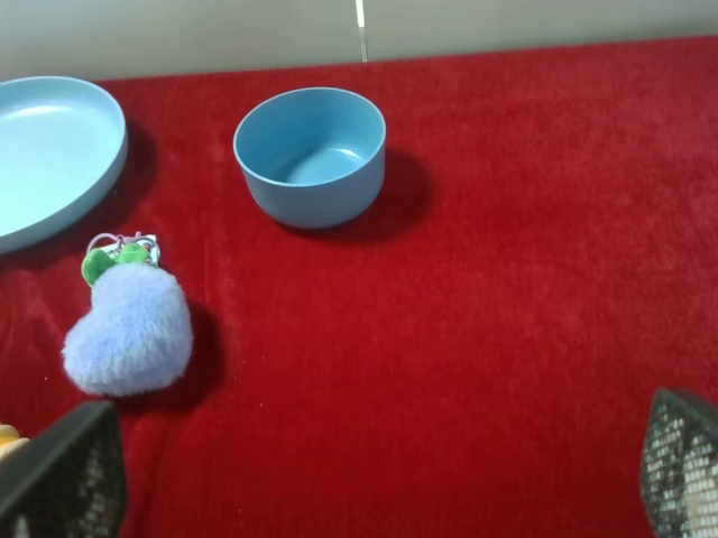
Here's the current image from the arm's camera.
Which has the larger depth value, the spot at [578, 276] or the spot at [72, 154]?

The spot at [72, 154].

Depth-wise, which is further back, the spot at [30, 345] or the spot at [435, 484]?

The spot at [30, 345].

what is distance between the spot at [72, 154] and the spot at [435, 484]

16.8 inches.

